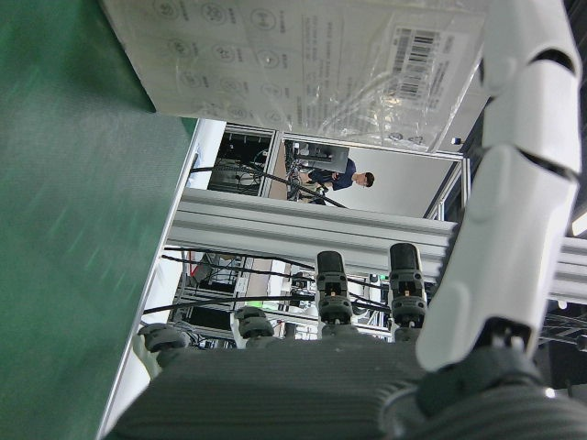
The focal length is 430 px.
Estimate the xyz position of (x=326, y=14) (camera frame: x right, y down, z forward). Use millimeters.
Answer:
(12, -81, 164)

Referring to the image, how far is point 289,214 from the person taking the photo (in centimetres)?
45.3

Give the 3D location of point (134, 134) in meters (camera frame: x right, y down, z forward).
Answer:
(-0.085, -0.047, 0.224)

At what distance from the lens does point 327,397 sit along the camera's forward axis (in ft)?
0.29

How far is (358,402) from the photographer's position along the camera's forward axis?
0.287ft

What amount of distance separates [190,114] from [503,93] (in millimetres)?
183

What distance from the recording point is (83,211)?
0.614ft

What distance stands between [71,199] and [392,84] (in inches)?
5.73

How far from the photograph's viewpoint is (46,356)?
177mm

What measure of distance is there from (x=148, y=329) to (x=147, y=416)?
0.11m

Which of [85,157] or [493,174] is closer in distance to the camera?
[493,174]

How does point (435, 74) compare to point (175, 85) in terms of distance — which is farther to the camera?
point (175, 85)

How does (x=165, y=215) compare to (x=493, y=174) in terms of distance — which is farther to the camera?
(x=165, y=215)

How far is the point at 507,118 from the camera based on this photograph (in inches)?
3.55

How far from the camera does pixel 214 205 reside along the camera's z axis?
1.500ft

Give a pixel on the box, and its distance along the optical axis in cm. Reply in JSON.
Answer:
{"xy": [303, 65], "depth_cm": 18.9}

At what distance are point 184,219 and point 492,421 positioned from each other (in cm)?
40.8

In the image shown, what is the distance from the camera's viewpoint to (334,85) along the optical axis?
19.5 cm
